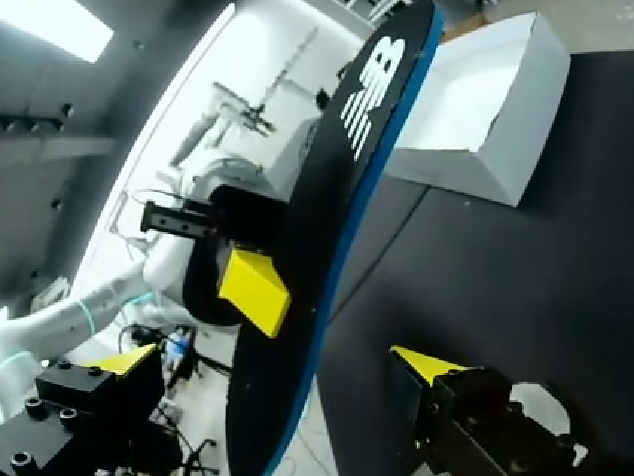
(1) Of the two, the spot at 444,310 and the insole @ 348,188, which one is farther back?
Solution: spot at 444,310
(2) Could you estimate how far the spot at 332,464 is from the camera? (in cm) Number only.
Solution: 125
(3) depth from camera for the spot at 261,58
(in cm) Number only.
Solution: 422
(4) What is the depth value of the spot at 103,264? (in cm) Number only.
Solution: 445
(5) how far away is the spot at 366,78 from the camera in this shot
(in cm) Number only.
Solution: 12
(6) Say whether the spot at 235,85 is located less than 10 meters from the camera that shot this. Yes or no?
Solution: yes
